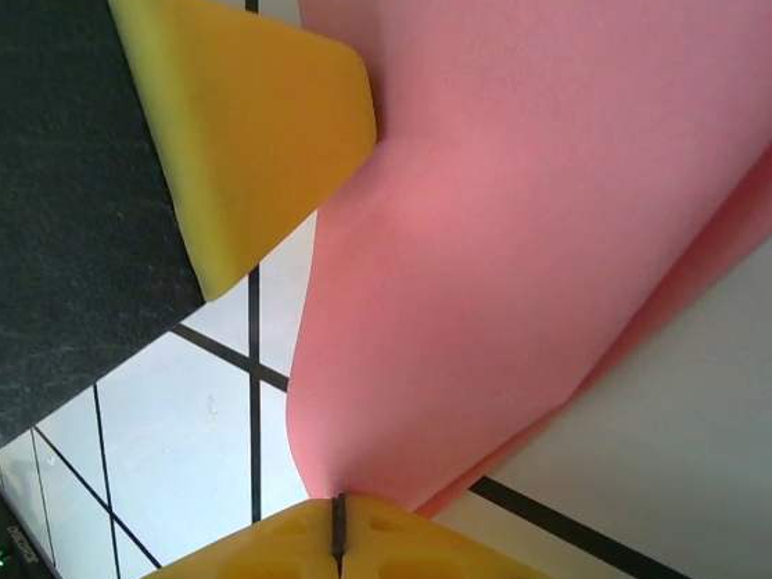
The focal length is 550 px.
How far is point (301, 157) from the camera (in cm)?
7.2
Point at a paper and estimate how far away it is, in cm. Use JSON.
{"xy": [537, 252], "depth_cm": 7.2}
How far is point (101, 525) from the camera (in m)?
0.241
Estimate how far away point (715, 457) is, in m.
0.062
